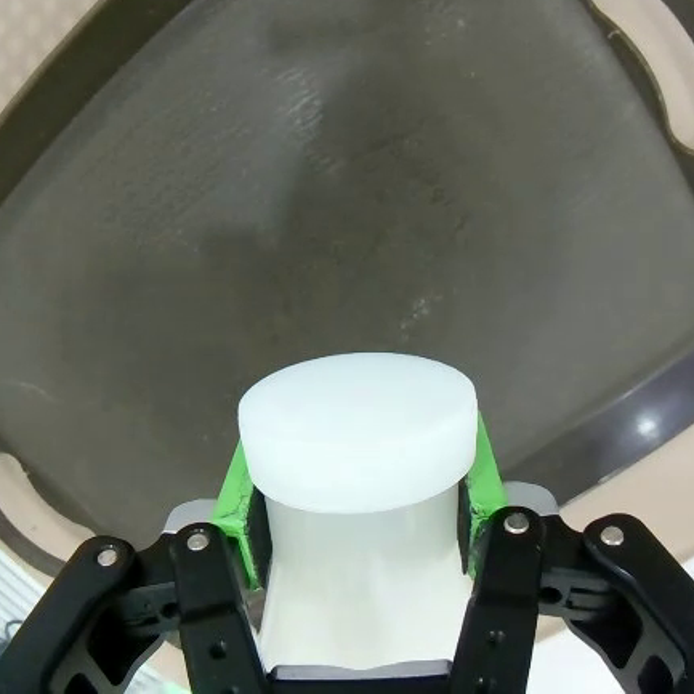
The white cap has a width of 0.05 m.
